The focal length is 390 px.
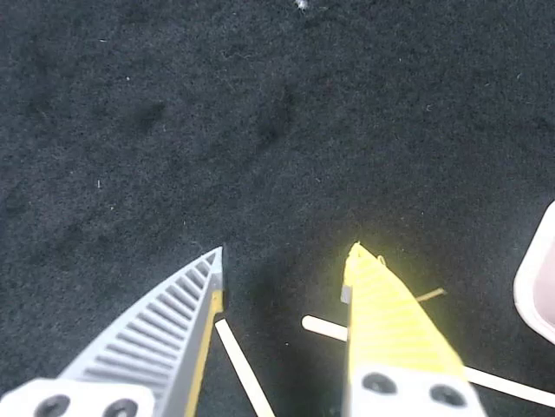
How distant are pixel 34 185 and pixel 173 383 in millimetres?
119

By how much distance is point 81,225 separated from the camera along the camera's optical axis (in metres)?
0.157

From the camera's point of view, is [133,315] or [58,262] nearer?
[133,315]

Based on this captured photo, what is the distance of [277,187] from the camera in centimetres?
17.2

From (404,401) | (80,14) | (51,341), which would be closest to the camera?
(404,401)

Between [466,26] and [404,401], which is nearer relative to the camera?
[404,401]

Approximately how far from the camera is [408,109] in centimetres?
19.0

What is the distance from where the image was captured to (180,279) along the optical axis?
0.108m

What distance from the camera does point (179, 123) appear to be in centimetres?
17.1

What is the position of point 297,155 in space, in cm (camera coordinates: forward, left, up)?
(17.7, -1.3, 2.1)

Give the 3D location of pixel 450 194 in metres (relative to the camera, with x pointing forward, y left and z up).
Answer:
(0.185, -0.085, 0.004)

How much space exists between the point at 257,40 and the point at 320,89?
3.7cm

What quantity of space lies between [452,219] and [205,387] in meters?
0.129

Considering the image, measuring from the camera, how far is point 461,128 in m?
0.192

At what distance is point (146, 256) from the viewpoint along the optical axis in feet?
0.520

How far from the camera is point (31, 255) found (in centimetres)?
15.3

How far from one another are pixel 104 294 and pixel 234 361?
57 mm

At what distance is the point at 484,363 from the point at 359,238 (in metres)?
0.076

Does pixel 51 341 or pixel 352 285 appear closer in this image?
pixel 352 285

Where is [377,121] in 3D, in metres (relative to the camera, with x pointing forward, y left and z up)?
(0.186, -0.052, 0.038)

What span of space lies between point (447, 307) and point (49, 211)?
17.1 cm

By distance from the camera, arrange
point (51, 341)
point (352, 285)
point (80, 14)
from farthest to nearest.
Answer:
1. point (80, 14)
2. point (51, 341)
3. point (352, 285)

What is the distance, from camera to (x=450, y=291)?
176mm
